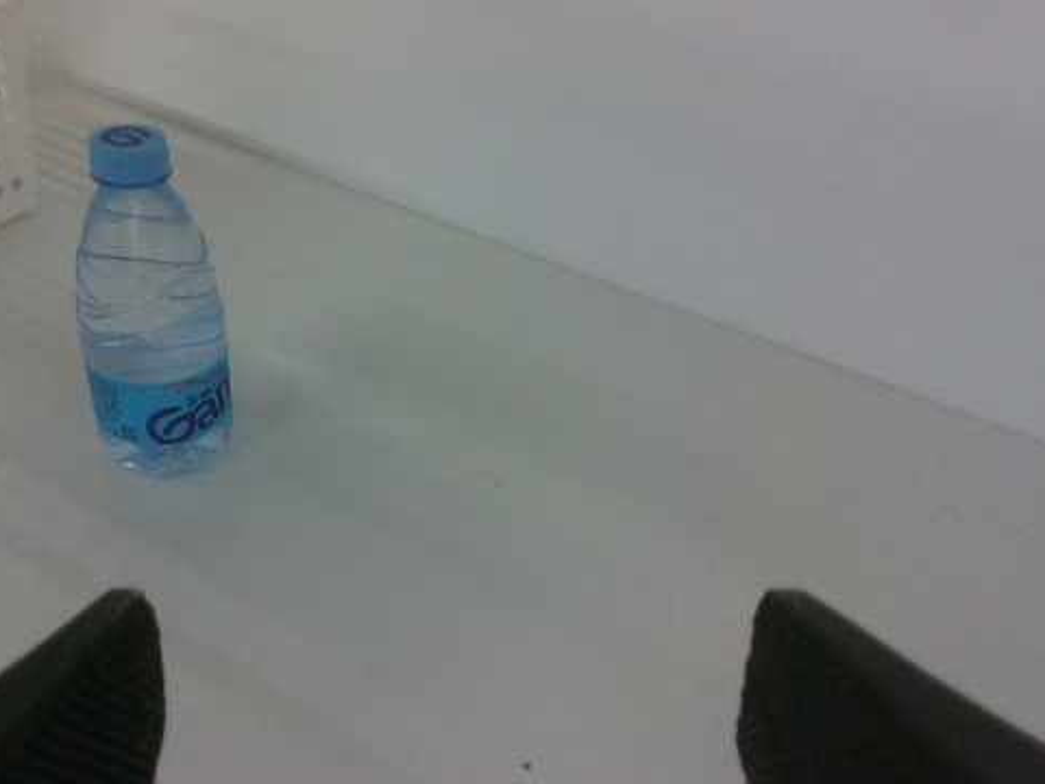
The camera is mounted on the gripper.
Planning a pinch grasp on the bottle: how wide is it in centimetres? Roughly 6.0 centimetres.
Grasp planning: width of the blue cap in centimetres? Roughly 3.1 centimetres.
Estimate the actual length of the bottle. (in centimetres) Roughly 16.5 centimetres.
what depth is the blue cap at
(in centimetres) Roughly 39.4 centimetres.
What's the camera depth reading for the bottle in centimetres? Roughly 42.5 centimetres.
